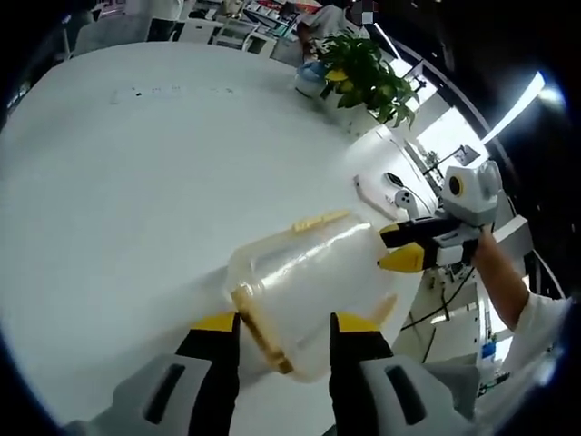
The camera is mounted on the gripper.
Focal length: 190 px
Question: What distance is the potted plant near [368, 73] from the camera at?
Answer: Approx. 38.3 cm

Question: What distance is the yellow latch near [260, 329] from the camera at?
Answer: Approx. 10.1 cm

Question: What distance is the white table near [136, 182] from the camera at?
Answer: Approx. 16.1 cm

